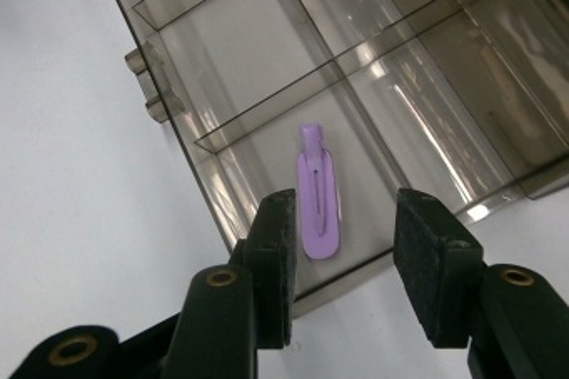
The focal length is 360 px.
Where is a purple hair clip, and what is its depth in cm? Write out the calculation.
Location: (321, 204)
Edge pixels: (314, 124), (320, 259)
Apparent size = √((320 - 314)² + (259 - 124)²) = 135 px
Real size ≈ 5.3 cm
Distance from the camera = focal length · real size / apparent size = 360 · 5.3 / 135 = 14.1 cm
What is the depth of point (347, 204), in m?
0.146
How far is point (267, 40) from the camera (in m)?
0.162
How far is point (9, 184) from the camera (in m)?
0.173
